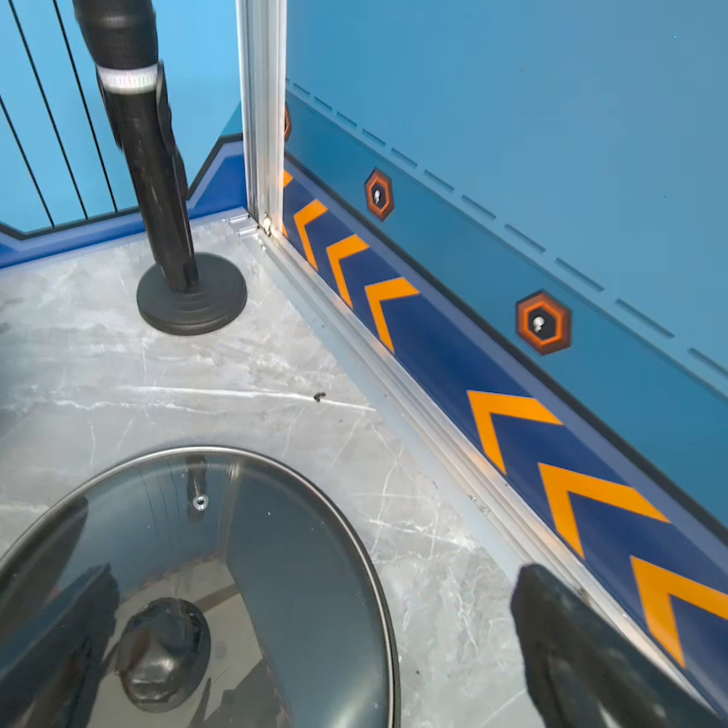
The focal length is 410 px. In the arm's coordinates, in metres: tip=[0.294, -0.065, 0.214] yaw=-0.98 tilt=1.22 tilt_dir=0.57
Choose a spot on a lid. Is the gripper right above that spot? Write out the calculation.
Lid: pixel (252, 635)
Going straight down, the gripper lands at: (299, 694)
Offset right in the picture ≈ -0.030 m
Offset up in the picture ≈ 0.027 m
Picture right, in the arm's axes = (cos(yaw), sin(yaw)) = (cos(-0.98), sin(-0.98)) = (0.557, -0.830)
Picture up, in the arm's axes = (-sin(yaw), cos(yaw)) = (0.830, 0.557)
Move = offset right × picture right + offset up × picture up = -0.030 × (0.557, -0.830) + 0.027 × (0.830, 0.557) = (0.006, 0.040) m
Goal = tip + move = (0.294, -0.065) + (0.006, 0.040) = (0.300, -0.025) m
Distance to move = √(0.006² + 0.040²) = 0.040 m
Lined up (within 0.02 m)? 0.040 ≥ 0.02, so no
